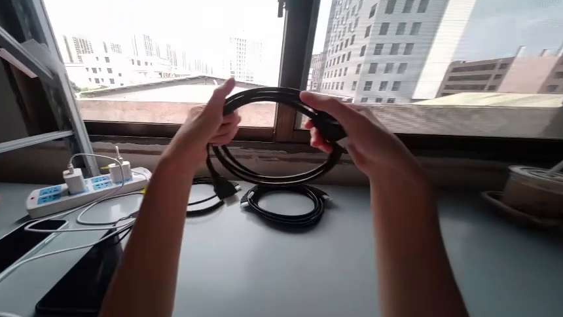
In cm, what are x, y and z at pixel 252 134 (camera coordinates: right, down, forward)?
(-8.0, -8.9, 54.7)

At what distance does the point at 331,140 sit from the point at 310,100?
5.4cm

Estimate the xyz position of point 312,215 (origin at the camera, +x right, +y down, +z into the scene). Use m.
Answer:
(0.054, 0.138, 0.422)

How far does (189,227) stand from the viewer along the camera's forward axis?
1.376 ft

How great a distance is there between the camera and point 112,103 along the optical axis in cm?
187.0

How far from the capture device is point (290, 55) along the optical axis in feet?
1.460

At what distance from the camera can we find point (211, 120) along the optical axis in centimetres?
18.6

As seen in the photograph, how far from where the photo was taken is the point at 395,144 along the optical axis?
0.586 ft

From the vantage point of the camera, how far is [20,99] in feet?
1.429

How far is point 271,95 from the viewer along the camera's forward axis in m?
0.190

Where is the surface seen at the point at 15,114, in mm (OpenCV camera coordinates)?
(-772, -164, 452)

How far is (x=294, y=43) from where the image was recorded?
0.432 metres

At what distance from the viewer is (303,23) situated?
1.350 ft
